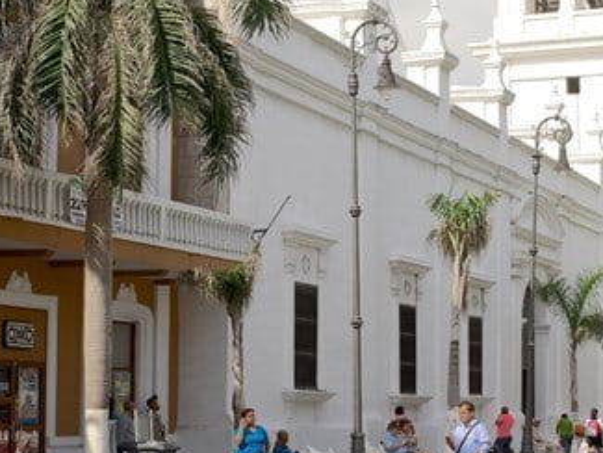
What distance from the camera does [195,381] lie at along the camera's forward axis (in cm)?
2970

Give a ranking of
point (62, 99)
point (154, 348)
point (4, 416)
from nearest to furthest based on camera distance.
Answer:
1. point (62, 99)
2. point (4, 416)
3. point (154, 348)

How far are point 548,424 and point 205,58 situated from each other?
30671 millimetres

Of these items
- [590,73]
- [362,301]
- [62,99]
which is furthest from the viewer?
[590,73]

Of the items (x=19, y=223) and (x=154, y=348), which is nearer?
(x=19, y=223)

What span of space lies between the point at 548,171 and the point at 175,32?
3216cm

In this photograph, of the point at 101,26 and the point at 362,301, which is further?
the point at 362,301

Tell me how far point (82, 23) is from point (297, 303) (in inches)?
541

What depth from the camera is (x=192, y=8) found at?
21.7m

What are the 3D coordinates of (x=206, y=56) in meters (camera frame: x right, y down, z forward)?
(-1.23, -2.21, 21.33)

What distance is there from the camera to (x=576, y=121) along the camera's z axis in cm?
6353

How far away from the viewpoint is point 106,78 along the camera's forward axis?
20.4 meters

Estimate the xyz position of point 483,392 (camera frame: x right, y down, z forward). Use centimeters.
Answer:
(486, 445, 4343)

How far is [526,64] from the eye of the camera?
209 feet

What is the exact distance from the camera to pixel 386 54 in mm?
31656

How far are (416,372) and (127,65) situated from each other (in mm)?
20133

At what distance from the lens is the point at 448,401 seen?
126ft

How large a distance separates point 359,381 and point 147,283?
14.6 feet

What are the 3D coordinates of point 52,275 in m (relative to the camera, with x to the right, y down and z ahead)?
(-3.89, 0.77, 25.75)

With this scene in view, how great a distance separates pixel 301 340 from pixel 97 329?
11.7 meters

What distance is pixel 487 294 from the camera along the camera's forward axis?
4411cm

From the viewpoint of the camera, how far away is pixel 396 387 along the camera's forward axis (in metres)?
37.4

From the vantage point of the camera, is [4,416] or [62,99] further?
[4,416]
